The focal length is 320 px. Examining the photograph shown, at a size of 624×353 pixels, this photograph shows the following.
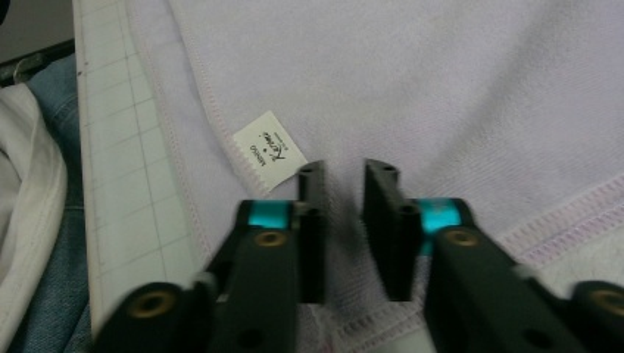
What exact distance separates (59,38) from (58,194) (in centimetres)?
135.3

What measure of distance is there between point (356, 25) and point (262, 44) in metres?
0.05

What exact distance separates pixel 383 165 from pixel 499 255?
0.140 ft

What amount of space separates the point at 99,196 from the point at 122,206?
0.042 ft

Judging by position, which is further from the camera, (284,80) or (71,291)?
(71,291)

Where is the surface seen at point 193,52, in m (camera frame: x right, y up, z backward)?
(-0.064, 0.067, -0.172)

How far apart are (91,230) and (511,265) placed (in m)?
0.14

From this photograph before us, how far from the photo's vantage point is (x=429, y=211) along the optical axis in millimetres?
79

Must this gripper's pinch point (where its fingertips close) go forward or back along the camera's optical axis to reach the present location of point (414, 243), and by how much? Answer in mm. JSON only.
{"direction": "back", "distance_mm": 35}

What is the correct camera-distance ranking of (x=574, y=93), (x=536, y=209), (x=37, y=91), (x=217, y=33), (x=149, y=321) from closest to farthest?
1. (x=149, y=321)
2. (x=536, y=209)
3. (x=574, y=93)
4. (x=217, y=33)
5. (x=37, y=91)

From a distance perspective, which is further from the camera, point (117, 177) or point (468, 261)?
point (117, 177)

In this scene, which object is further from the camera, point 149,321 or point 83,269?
point 83,269

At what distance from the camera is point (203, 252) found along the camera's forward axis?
0.365 feet

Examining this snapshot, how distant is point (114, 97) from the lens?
0.517ft

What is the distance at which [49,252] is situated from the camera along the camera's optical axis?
0.679ft

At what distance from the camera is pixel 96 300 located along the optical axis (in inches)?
4.50

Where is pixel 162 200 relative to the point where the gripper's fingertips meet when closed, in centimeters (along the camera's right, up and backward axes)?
(-6.9, -0.3, -1.6)

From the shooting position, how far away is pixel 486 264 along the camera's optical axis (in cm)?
6.1

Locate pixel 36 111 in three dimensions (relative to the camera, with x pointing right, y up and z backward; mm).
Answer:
(-234, 55, -270)

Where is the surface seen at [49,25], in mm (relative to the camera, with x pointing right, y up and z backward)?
(-1031, 592, -1251)

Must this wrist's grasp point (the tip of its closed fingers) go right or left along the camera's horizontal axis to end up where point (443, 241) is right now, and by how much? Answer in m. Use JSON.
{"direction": "right", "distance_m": 0.019}

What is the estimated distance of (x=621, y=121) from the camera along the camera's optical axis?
0.409 feet

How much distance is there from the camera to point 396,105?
13.9 cm

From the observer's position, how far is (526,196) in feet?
0.33

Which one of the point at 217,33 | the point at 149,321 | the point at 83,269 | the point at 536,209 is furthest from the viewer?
the point at 83,269

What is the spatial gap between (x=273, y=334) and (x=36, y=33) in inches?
66.64

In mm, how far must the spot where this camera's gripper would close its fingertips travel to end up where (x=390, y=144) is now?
32
